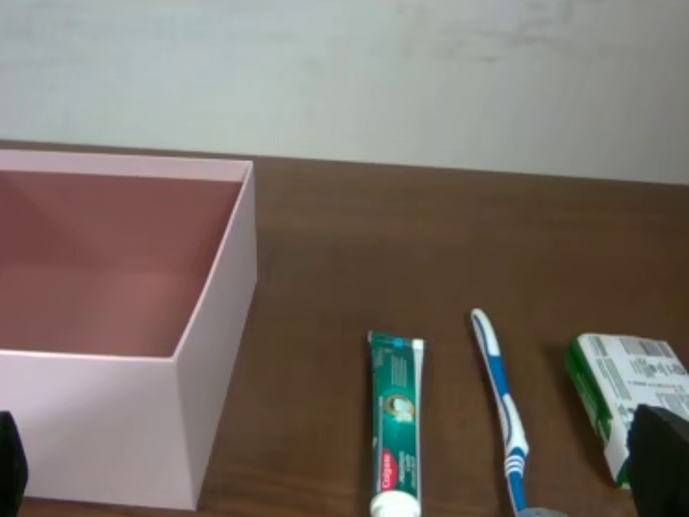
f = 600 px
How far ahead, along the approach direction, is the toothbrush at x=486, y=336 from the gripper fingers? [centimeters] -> 23.6 centimeters
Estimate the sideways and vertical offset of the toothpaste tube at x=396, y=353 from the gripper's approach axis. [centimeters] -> 4.8 centimeters right, 14.2 centimeters down
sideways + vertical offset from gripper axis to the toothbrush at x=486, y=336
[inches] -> 4.2 inches right, 5.7 inches down
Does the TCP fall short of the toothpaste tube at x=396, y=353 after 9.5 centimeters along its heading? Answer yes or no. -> yes
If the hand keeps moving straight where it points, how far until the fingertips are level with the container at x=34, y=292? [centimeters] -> 28.7 centimeters
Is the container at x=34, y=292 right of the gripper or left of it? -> left
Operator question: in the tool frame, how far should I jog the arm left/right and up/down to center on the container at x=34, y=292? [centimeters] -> 19.5 centimeters left, 14.5 centimeters down
